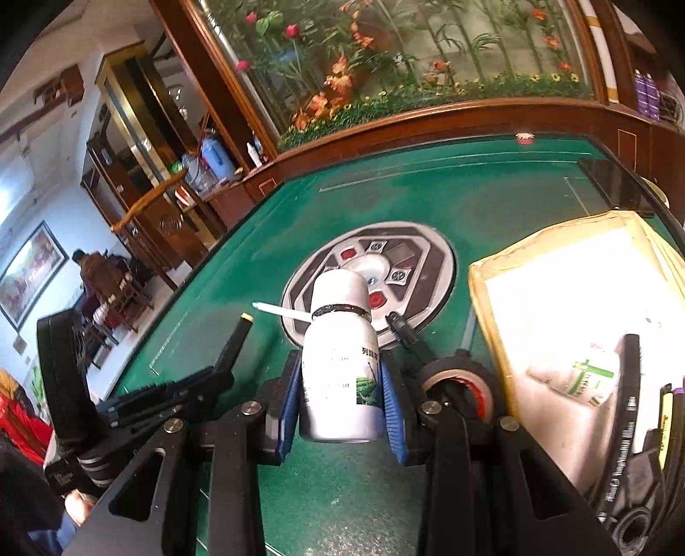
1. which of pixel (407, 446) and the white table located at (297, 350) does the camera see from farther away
No white table in this image
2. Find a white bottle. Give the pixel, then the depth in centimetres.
(341, 364), 9.8 cm
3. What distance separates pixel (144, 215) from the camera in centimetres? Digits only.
89.1
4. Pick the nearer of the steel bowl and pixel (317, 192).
No steel bowl in view
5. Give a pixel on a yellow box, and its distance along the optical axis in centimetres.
(557, 300), 14.3 cm
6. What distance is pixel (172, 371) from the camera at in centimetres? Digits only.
29.7
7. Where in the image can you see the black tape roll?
(462, 378)
